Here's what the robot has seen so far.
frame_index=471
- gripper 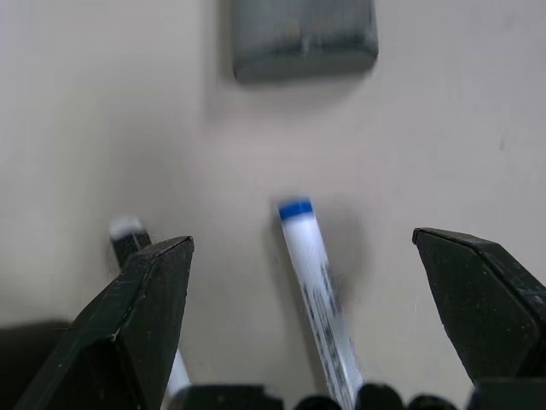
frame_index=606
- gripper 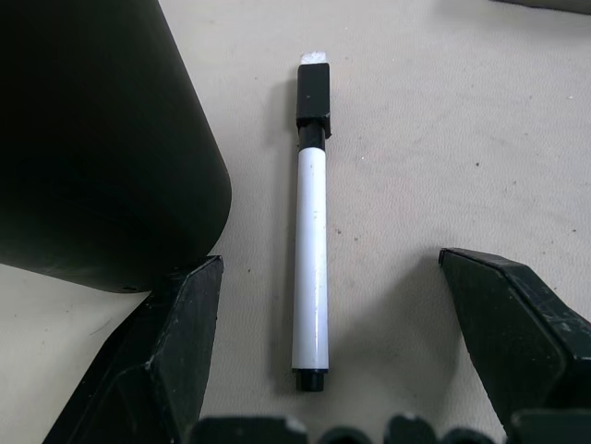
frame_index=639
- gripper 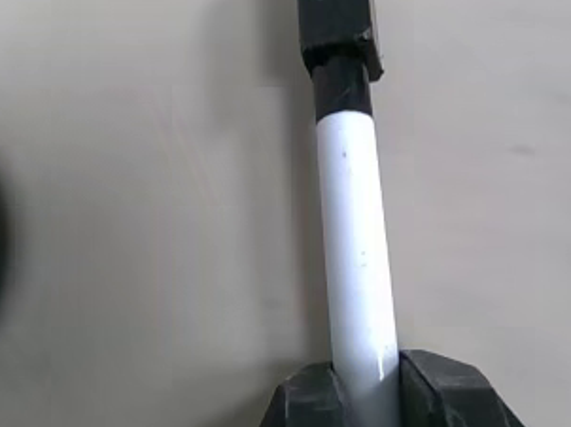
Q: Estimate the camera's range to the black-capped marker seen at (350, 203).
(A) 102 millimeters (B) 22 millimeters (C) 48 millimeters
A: A
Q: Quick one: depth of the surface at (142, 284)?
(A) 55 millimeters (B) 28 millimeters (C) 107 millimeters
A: C
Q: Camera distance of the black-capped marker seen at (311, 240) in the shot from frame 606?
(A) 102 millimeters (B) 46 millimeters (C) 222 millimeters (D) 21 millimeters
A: A
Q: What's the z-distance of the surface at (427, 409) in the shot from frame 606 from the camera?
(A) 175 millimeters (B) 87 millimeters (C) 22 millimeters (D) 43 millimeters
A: B
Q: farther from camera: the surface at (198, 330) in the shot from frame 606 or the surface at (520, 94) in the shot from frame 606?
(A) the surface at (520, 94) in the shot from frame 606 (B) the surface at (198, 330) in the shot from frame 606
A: A
